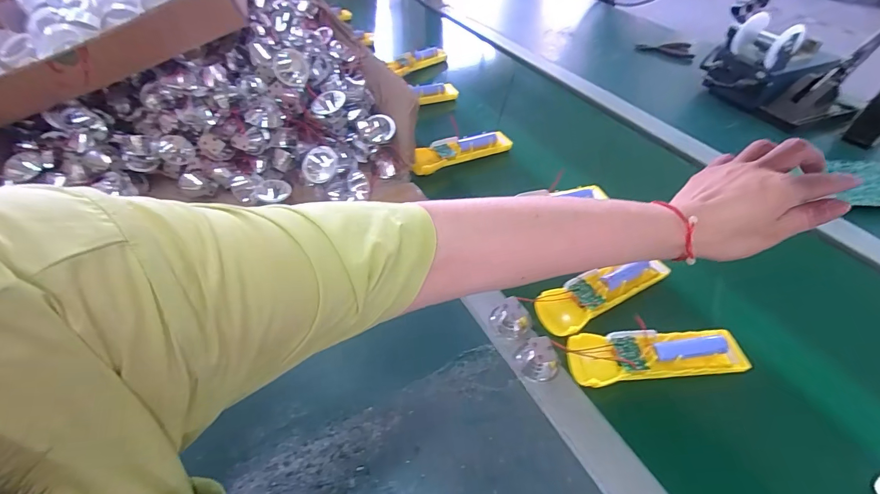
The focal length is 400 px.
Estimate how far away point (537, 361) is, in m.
0.378
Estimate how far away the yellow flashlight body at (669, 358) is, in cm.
38.7
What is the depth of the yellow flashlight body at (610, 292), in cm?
44.0
